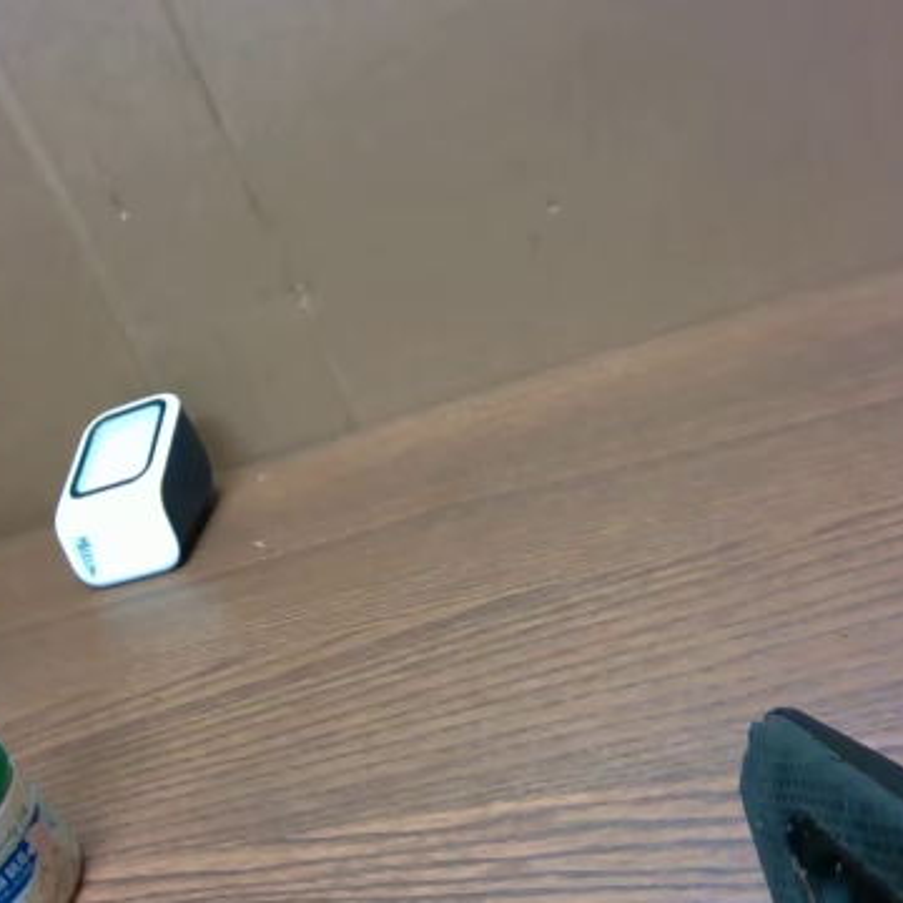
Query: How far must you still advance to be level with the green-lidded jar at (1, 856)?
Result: Approx. 14.4 cm.
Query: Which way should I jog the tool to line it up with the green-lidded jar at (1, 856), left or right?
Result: Left.
